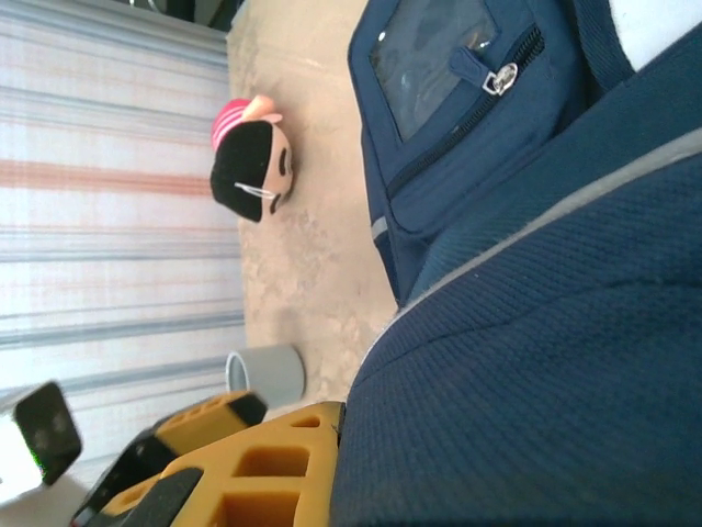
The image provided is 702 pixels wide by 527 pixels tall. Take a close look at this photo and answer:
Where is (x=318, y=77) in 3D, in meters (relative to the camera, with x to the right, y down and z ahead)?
(-0.033, -0.202, 0.475)

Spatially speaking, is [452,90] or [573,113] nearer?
[573,113]

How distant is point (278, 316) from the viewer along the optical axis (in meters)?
0.578

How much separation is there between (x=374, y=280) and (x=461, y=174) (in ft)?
0.669

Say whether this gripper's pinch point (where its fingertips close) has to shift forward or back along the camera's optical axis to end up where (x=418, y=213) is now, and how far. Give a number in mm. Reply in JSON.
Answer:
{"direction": "forward", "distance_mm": 140}

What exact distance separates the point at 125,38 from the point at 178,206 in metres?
0.269

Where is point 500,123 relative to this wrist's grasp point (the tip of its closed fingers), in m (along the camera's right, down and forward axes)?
(0.066, -0.094, 0.095)

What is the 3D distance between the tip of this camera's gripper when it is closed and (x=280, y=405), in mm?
445

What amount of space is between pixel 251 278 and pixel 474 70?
0.504 m

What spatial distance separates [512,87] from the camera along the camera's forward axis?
18.4 centimetres

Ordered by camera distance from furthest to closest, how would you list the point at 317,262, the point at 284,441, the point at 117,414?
the point at 117,414 → the point at 317,262 → the point at 284,441

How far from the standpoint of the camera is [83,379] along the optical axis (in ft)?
1.984

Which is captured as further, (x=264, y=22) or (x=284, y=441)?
(x=264, y=22)

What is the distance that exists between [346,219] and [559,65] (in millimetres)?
288

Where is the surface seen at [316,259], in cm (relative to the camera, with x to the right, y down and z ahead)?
(-3.6, -0.1, 49.1)

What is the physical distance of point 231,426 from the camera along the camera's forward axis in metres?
0.261

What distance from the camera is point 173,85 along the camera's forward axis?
2.313 ft

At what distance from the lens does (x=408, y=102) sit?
246mm

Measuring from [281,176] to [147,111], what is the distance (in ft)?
1.116

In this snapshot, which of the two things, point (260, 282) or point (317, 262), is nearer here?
point (317, 262)

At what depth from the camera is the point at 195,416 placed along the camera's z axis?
0.259 metres

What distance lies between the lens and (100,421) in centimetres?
61.2

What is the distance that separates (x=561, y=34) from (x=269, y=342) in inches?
20.48

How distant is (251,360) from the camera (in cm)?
48.9

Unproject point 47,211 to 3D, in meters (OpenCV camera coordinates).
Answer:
(-0.419, -0.069, 0.597)

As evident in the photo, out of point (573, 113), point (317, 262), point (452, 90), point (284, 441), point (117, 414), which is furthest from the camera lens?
point (117, 414)

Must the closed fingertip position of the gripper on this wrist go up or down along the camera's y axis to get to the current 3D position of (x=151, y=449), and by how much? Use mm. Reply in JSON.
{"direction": "down", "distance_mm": 77}
